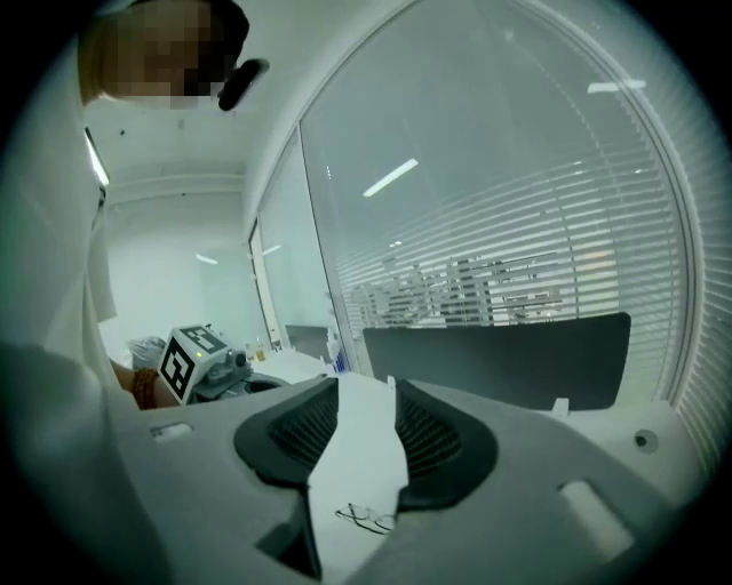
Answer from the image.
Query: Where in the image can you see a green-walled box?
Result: Not found
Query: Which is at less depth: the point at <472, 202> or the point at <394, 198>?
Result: point at <472, 202>
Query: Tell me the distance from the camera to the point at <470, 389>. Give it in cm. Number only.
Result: 41.5
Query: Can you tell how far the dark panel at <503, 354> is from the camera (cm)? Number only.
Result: 34.3
